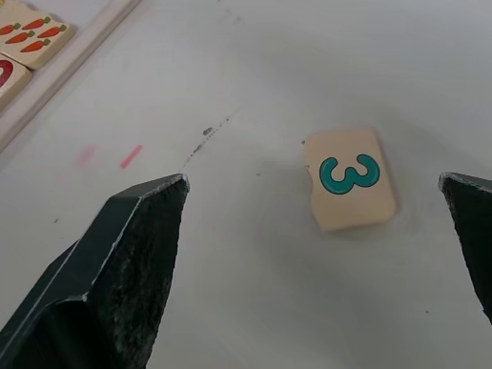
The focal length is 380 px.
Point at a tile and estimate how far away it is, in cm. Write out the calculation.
Location: (352, 195)
Endpoints: (313, 183), (387, 171)
Size in the image = √((387 − 313)² + (183 − 171)²) = 75 px
Physical size ≈ 2.7 cm
Distance from the camera = focal length × physical size ÷ size in the image = 380 × 2.7 ÷ 75 = 13.7 cm
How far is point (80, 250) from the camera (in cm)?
6.2
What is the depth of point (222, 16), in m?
0.175
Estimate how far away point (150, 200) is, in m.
0.075
